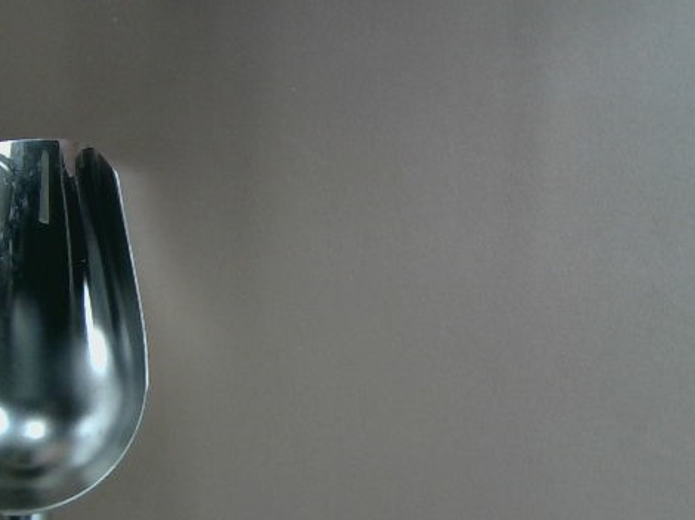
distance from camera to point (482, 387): 31.1 cm
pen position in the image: not in this picture
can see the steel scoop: yes
